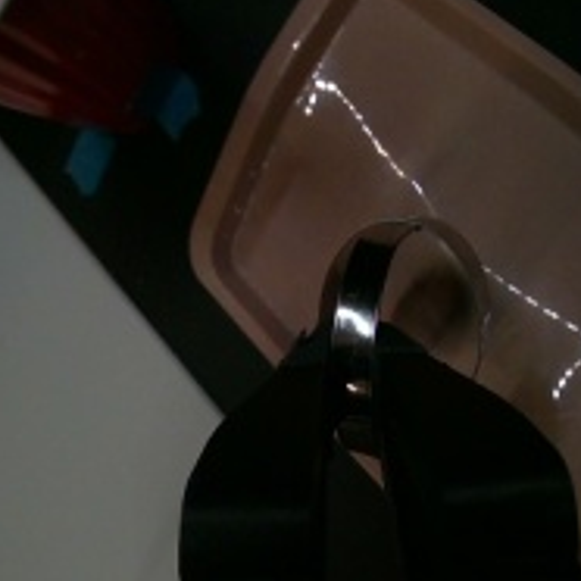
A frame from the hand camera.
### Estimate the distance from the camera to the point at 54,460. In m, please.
Looks like 0.291m.

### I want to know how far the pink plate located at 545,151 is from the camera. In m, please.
The camera is 0.207m from the pink plate located at 545,151.

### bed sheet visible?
No.

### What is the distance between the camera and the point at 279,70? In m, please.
Roughly 0.242m.

